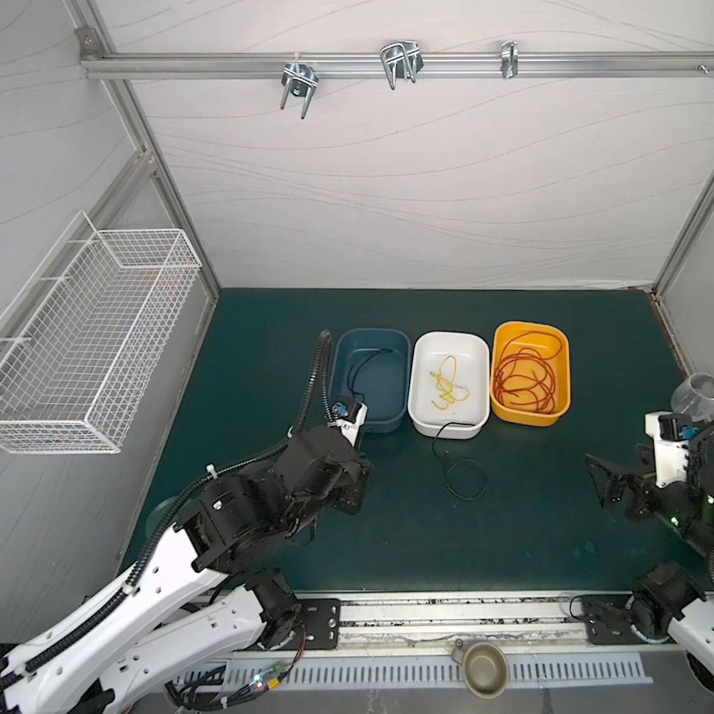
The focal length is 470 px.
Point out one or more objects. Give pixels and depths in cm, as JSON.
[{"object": "red cable", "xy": [524, 374], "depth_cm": 106.8}, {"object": "black cable", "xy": [383, 348], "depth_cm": 110.0}, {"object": "yellow cable", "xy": [445, 378], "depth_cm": 101.9}, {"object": "yellow plastic bin", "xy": [531, 361], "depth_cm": 109.8}]
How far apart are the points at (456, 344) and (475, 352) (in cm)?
5.1
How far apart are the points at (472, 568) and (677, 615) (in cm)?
31.1
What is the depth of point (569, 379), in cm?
98.3
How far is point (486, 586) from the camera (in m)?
0.791
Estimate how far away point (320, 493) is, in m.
0.523
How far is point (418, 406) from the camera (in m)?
1.010
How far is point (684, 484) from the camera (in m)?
0.592
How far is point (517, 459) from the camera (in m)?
0.942
